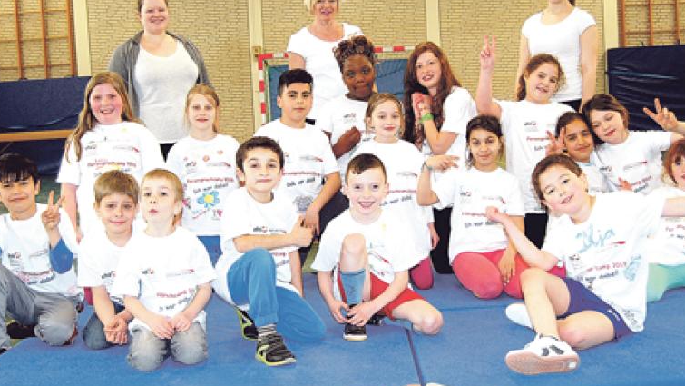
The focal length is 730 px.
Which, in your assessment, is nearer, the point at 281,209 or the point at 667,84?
the point at 281,209

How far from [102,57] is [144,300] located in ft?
38.6

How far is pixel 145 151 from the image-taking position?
3.89 metres

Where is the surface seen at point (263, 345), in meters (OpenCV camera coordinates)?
(-0.33, 0.63, 3.03)

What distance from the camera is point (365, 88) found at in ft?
14.3

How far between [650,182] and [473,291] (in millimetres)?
1300

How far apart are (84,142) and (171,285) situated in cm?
120

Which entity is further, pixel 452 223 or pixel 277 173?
pixel 452 223

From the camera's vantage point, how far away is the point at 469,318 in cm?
351

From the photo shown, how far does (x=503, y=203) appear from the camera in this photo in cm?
407

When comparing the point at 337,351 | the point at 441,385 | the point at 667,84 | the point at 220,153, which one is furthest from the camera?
the point at 667,84

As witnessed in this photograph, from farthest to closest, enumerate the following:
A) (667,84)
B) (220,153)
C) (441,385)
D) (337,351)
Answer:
(667,84)
(220,153)
(337,351)
(441,385)

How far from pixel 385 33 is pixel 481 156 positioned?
33.1ft

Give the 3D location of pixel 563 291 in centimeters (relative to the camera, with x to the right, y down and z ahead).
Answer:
(95, 42, 315)

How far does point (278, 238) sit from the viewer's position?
130 inches

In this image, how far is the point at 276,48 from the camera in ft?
45.3

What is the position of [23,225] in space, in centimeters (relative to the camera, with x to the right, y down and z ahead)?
(-157, 16, 358)

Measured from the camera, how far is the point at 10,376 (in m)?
2.97

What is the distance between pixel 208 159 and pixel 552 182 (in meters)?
1.87

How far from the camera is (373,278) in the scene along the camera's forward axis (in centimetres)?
353

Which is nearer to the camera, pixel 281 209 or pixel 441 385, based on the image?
pixel 441 385

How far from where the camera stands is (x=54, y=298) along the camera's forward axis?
359 cm

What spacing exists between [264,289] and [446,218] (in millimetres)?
1958
